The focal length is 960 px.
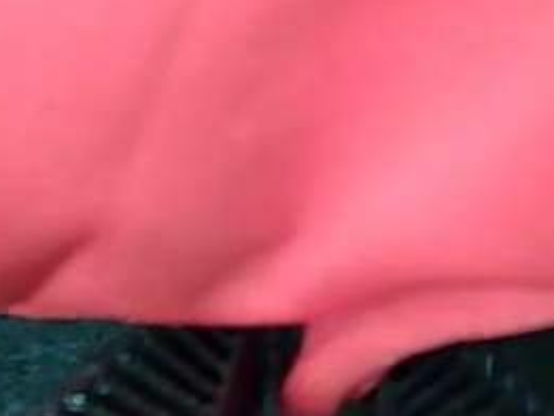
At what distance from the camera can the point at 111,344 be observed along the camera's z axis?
10.8 cm

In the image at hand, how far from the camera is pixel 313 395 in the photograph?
0.12 metres

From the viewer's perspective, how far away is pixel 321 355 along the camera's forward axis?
115 mm

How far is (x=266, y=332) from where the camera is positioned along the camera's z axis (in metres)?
0.12

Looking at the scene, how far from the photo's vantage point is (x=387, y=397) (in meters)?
0.10

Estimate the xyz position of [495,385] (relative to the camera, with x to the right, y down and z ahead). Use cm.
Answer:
(2.3, 1.9, 10.1)

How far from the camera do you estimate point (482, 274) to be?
0.372ft

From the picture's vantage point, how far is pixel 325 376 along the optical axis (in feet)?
0.38

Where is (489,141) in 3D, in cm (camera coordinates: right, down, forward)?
(2.4, -0.8, 10.9)

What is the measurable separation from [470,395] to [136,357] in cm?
3.5

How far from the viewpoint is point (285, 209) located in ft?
0.39

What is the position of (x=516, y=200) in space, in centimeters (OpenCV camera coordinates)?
(2.8, -0.1, 11.0)

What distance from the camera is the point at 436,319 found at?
0.11 m
